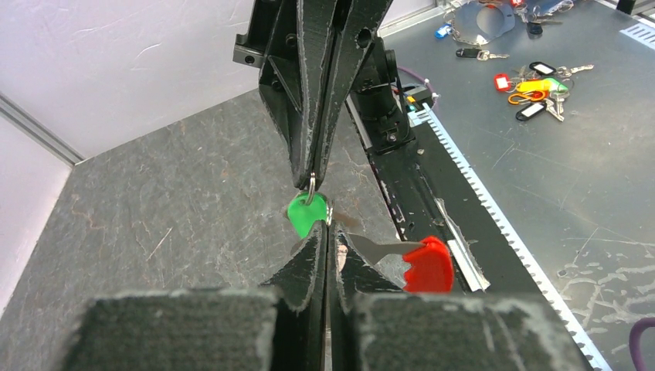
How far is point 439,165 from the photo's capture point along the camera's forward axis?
0.499 meters

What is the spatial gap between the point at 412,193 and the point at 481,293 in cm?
16.5

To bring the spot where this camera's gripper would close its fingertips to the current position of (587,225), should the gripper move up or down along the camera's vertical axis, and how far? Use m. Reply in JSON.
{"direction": "down", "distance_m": 0.026}

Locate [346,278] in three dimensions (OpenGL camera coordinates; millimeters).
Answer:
(4, -24, -86)

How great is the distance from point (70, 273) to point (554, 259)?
2.513 feet

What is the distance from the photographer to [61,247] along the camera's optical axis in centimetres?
65.9

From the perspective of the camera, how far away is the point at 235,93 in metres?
0.856

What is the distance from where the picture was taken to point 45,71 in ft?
2.383

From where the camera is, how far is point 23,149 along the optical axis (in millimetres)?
774

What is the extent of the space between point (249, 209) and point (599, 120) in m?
0.539

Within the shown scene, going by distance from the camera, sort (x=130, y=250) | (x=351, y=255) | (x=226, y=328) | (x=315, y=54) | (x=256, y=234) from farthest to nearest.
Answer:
(x=130, y=250)
(x=256, y=234)
(x=315, y=54)
(x=351, y=255)
(x=226, y=328)

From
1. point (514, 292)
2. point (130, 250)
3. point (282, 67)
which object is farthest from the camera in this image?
point (130, 250)

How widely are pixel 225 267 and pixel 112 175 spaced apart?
458mm

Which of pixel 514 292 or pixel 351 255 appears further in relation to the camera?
pixel 514 292

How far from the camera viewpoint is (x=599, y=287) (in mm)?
341

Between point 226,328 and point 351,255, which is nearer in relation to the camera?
point 226,328

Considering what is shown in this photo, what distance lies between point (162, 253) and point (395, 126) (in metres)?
0.448

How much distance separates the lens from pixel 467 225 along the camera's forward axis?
0.426 meters

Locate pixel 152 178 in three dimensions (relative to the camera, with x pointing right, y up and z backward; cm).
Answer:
(-38.4, 1.6, -70.8)

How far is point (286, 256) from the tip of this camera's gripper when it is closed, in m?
0.351

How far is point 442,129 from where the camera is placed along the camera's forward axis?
542mm

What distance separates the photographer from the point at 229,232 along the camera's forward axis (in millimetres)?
546

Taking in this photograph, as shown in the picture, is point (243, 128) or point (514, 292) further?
point (243, 128)

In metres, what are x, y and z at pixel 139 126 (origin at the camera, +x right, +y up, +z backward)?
(-0.504, 0.157, -0.865)

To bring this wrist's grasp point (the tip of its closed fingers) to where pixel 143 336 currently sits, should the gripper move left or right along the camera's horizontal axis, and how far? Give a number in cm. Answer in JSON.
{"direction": "left", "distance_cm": 1.6}

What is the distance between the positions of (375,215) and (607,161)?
0.997ft

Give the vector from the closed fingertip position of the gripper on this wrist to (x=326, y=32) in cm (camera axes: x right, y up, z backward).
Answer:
(-0.1, 9.2, -1.1)
